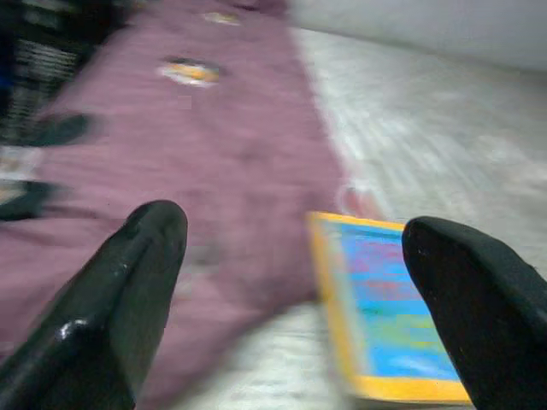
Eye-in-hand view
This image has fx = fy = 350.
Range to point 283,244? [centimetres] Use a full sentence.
Point 283,244 lies at roughly 27.7 cm from the camera.
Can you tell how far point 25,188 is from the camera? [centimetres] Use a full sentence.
Along the camera's viewing axis, point 25,188 is 28.6 cm out.
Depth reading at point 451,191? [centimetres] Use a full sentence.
The distance between the camera and point 451,191 comes out to 57.3 cm.
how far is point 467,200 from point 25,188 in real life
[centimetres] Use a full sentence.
Point 467,200 lies at a distance from point 25,188 of about 59.0 cm.
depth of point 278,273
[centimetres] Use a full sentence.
Point 278,273 sits 26.5 cm from the camera.
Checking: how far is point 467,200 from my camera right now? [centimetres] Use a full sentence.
The distance between the camera and point 467,200 comes out to 56.2 cm.
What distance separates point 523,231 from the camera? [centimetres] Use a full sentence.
The distance between the camera and point 523,231 comes out to 52.5 cm.
